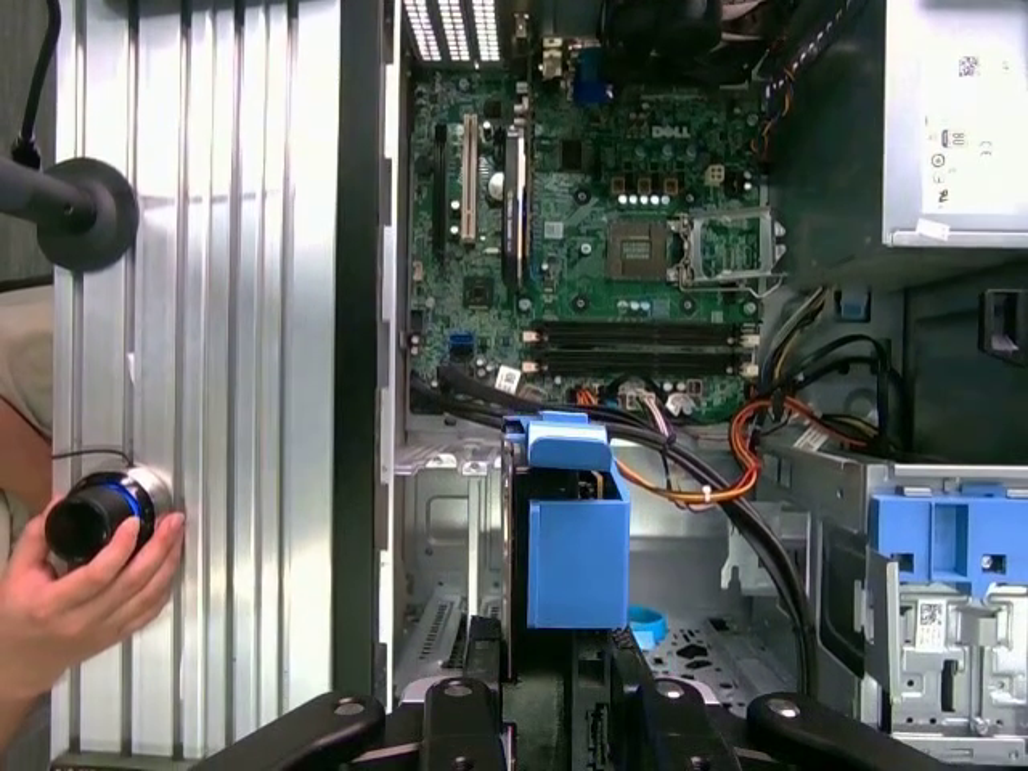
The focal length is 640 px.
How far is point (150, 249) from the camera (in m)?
0.468
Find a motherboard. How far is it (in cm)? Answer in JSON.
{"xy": [611, 241], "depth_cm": 44.1}
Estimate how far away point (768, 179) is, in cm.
44.4
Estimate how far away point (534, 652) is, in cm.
13.2
